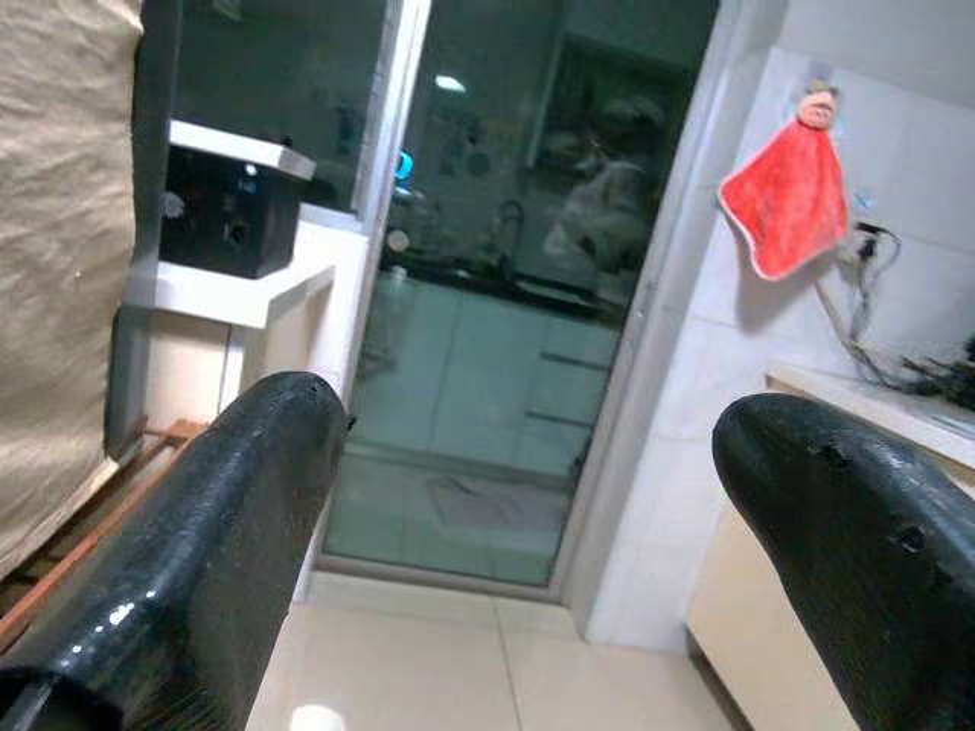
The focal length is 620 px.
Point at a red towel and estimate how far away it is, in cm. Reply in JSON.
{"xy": [786, 181], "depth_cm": 103.6}
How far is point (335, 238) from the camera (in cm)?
107.6
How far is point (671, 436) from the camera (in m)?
1.186
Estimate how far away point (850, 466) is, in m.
0.070
